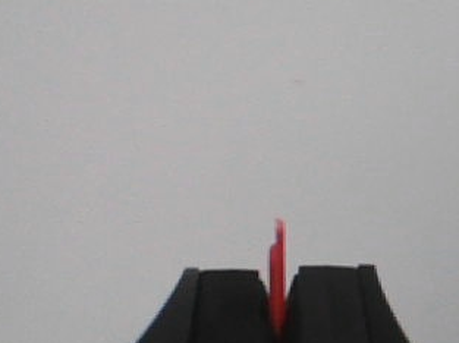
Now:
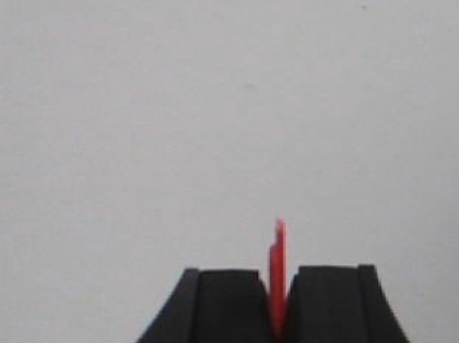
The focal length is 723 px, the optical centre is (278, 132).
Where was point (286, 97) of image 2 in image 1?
[336, 93]
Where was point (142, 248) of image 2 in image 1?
[178, 260]
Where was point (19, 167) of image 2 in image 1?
[43, 168]
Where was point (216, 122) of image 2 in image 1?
[259, 120]
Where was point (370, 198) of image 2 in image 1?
[425, 206]
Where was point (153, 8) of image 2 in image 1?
out of view
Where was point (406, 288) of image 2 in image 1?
out of view
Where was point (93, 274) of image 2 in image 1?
[123, 289]
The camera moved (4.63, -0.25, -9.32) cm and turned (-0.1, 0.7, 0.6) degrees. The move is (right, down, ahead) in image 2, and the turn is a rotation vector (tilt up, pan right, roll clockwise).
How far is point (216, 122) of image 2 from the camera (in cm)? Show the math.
Same point in image 1: (259, 120)
Lens distortion: small
Without the rotation = (259, 120) rotated by (0.1, -0.7, -0.6) degrees = (250, 119)
Disparity in x = 250 − 216 = 34 px
Pixels from centre = 250 − 278 = -28 px
Depth = (focal length × move right − pixels from centre × move ahead) / disparity = (723 × 4.63 − (-28) × (-9.32)) / 34 = (3347.49 − 260.96) / 34 = 3086.53 / 34 = 90.8 cm
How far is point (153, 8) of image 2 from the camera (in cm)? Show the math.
Same point in image 1: out of view, so can't triangulate
Estimated depth ≈ 87.5 cm
